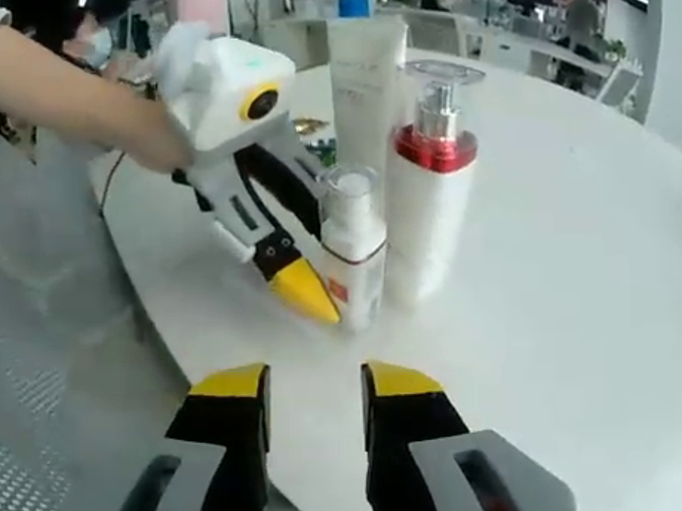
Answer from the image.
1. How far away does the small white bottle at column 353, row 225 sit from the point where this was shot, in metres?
About 0.147 metres
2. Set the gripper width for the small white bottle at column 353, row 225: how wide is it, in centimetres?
About 3.2 centimetres
